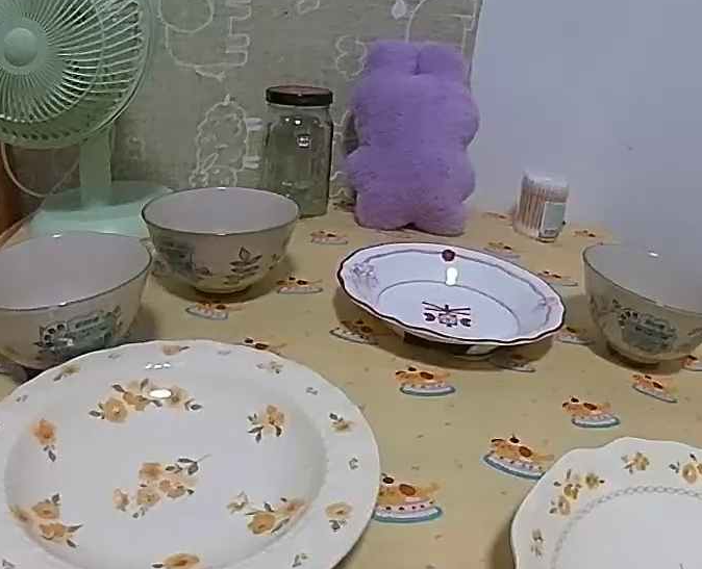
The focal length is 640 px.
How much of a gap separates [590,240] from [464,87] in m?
0.239

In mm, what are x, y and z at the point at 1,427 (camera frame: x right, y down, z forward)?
(-179, 67, 288)

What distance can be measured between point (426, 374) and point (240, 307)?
0.160 meters

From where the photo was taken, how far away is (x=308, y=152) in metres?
0.668

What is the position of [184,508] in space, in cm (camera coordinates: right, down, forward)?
(-8.0, 10.6, 28.7)

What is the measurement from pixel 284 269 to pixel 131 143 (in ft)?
1.037

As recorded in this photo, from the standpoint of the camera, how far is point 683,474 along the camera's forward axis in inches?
12.34

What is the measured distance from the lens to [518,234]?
72.7cm

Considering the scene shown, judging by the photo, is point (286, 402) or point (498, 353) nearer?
point (286, 402)

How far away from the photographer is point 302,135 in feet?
2.165

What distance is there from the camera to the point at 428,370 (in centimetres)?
43.4

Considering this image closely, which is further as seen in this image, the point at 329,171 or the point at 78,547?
the point at 329,171

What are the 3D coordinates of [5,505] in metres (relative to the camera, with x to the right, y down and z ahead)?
(-0.153, 0.092, 0.240)

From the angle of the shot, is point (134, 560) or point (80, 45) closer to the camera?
point (134, 560)

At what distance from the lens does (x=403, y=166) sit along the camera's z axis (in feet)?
2.183

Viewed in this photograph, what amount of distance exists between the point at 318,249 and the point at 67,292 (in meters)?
0.261

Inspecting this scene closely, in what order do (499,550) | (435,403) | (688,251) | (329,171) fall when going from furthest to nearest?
(688,251), (329,171), (435,403), (499,550)

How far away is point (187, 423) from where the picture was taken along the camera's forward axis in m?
0.342

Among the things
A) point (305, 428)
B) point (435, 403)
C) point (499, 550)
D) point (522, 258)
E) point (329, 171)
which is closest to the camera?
point (499, 550)

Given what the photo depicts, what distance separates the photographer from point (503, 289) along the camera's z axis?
537mm

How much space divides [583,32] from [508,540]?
653 mm

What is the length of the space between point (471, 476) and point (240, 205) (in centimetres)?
32.3

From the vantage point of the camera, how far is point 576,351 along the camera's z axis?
486mm
